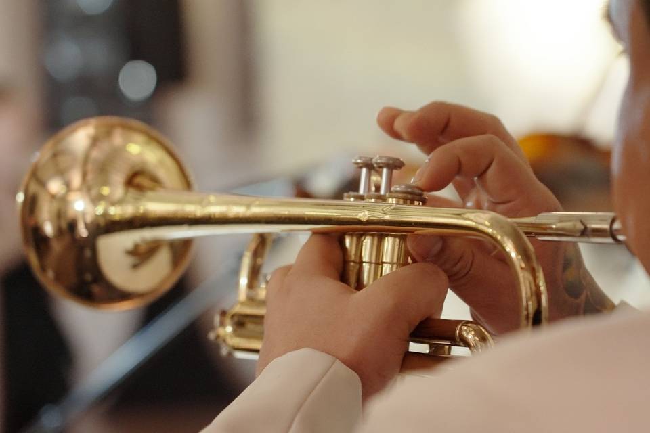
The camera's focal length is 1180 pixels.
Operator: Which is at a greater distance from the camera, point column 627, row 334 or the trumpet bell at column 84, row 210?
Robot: The trumpet bell at column 84, row 210
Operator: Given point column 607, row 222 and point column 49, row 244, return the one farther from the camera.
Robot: Point column 49, row 244
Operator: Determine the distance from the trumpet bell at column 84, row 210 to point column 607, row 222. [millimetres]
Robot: 349 millimeters
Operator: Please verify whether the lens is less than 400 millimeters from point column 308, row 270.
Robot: No
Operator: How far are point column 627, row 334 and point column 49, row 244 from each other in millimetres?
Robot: 447 millimeters
